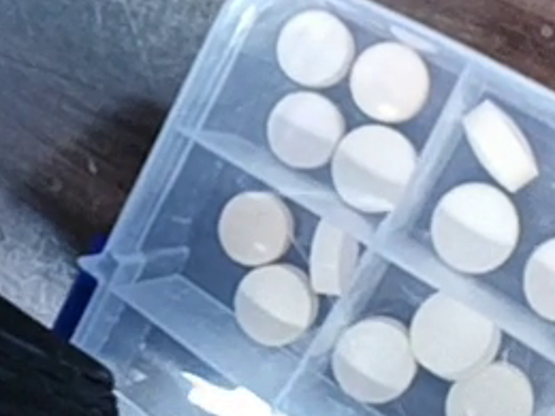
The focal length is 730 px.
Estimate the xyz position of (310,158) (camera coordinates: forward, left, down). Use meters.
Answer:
(0.105, -0.005, -0.007)

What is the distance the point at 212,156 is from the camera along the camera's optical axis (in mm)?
110

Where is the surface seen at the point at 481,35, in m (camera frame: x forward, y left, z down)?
(0.101, -0.030, -0.024)

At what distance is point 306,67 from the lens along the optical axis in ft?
0.346

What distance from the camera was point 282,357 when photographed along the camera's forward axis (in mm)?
107

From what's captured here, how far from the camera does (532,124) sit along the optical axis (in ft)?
0.310

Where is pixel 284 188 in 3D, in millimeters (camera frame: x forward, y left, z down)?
(107, -1, -3)

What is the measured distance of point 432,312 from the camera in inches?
3.88

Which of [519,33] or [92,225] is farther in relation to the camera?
[92,225]

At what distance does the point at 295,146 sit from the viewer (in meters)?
0.106

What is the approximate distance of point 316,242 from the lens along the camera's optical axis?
4.11 inches

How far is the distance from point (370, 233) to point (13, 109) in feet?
0.240

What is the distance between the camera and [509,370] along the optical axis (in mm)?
95

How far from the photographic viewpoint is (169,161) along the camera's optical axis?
10.9 centimetres

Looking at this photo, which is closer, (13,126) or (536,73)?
(536,73)

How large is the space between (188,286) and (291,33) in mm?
42

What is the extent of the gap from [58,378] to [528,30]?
0.079 meters

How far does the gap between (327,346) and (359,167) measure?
2.6cm

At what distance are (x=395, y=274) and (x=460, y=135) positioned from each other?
0.021m

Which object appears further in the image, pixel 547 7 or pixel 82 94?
pixel 82 94

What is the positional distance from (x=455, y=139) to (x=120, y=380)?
66mm
